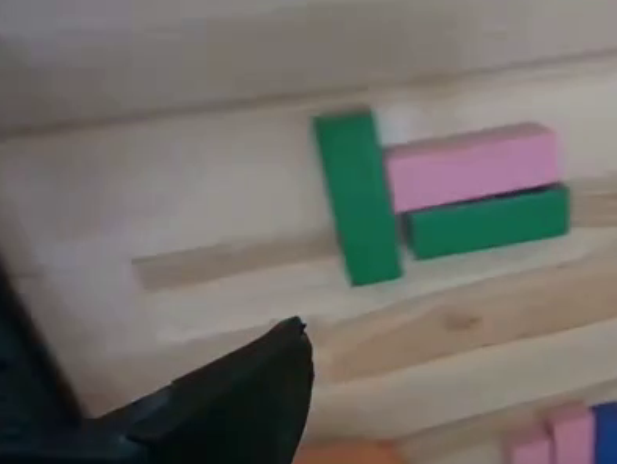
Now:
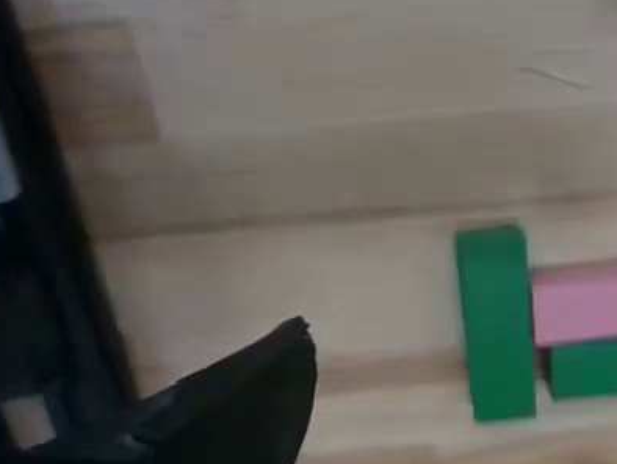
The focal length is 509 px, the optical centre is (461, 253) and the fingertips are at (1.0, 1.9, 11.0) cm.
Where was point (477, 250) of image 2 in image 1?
[336, 137]
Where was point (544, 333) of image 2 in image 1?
[401, 202]
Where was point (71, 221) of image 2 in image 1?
out of view
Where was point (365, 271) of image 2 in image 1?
[233, 162]
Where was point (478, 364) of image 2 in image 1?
[348, 239]
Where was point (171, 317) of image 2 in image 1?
[41, 221]
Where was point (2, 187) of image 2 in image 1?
out of view
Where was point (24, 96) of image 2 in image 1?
out of view
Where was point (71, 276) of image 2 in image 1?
out of view
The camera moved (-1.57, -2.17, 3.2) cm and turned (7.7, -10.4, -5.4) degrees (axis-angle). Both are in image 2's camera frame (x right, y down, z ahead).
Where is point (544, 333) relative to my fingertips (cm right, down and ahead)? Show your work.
In image 1: (401, 202)
Lens distortion: small
With the camera's turn undone = (401, 202) rotated by (-7.7, 10.4, 5.4) degrees = (496, 270)
Shift in y = 270 - 333 = -63 px
Pixels from centre = 270 - 253 = 17 px
Depth = (focal length · move down - pixels from centre · move ahead) / shift = (509 · (-2.17) - 17 · 3.2) / (-63) = (-1104.53 - 54.4) / (-63) = -1158.93 / (-63) = 18.4 cm
Right of the camera = (x - centre x) · depth / focal length = (544 - 461) · 18.4 / 509 = 3.0 cm
Down from the camera = (y - centre y) · depth / focal length = (333 - 253) · 18.4 / 509 = 2.9 cm
From the fingertips = (right, down, depth) - fingertips = (3.0, 2.9, 18.4) - (1.0, 1.9, 11.0) = (2.0, 1.0, 7.4) cm
Would the fingertips close on that exact spot? no
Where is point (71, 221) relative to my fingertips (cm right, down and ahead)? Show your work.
In image 1: out of view, so can't triangulate
Depth ≈ 17.0 cm
Right of the camera ≈ -13.2 cm
Down from the camera ≈ -1.1 cm
From the fingertips = (right, down, depth) - fingertips = (-13.2, -1.1, 17.0) - (1.0, 1.9, 11.0) = (-14.2, -3.0, 6.0) cm
Would the fingertips close on that exact spot? no
